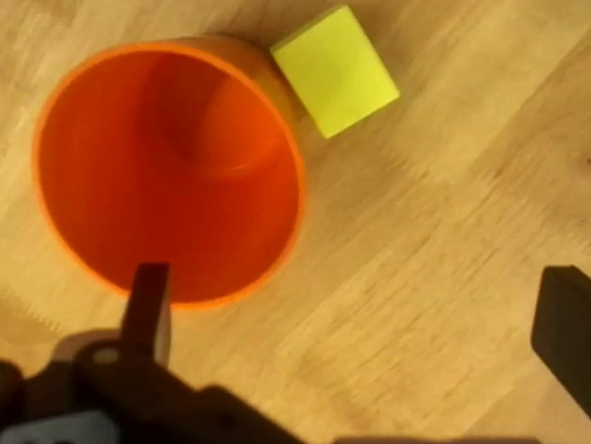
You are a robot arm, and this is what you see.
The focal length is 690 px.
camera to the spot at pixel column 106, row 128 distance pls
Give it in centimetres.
Depth: 22.3 cm.
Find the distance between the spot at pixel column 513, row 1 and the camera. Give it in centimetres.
It's about 23.9 cm away.
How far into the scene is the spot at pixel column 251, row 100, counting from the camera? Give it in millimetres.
260 mm.
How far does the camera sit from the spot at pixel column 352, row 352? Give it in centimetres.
Looks like 30.2 cm.
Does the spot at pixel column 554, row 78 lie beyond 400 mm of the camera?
Nope.
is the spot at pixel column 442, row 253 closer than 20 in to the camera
Yep.
